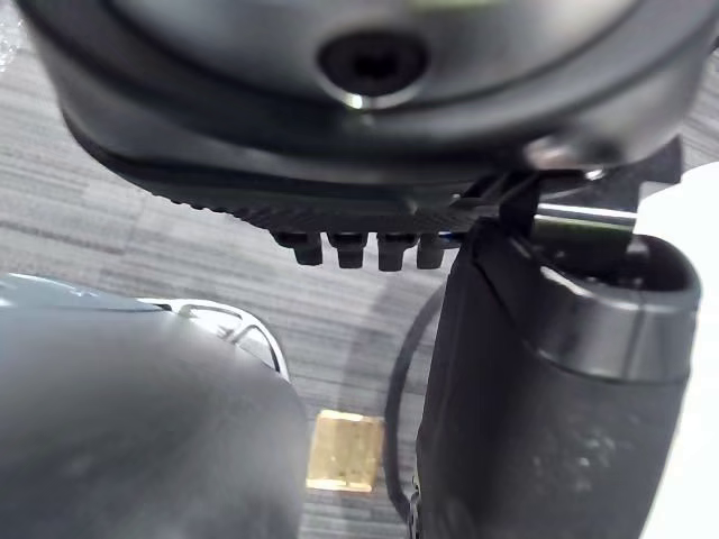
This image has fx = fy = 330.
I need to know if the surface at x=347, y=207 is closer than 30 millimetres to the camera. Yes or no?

no

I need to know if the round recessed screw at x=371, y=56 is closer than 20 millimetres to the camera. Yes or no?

no

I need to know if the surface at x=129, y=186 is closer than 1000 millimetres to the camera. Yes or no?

yes

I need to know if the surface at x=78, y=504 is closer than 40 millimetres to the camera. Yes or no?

no

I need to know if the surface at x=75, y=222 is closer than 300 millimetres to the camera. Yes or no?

no

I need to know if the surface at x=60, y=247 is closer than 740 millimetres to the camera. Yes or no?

yes

